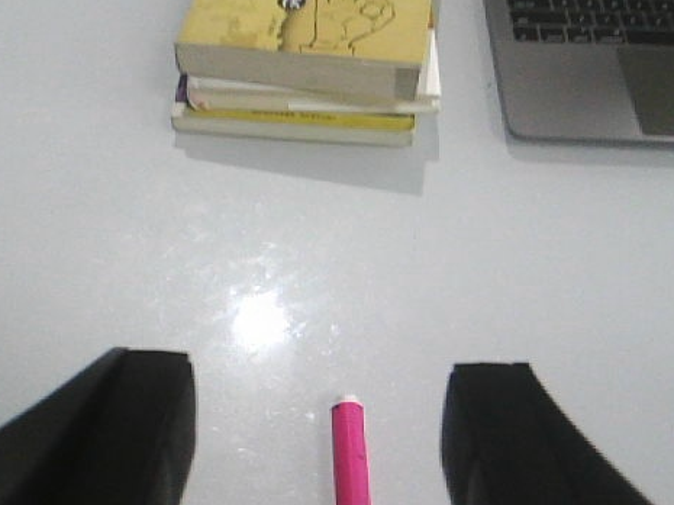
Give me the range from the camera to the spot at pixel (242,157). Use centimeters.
44.0 centimeters
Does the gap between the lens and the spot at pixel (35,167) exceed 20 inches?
no
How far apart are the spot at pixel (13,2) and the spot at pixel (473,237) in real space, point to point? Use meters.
0.365 meters
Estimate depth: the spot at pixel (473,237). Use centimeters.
41.5 centimeters
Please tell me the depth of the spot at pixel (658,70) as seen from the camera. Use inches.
19.1 inches
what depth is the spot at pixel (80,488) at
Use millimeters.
85 millimeters
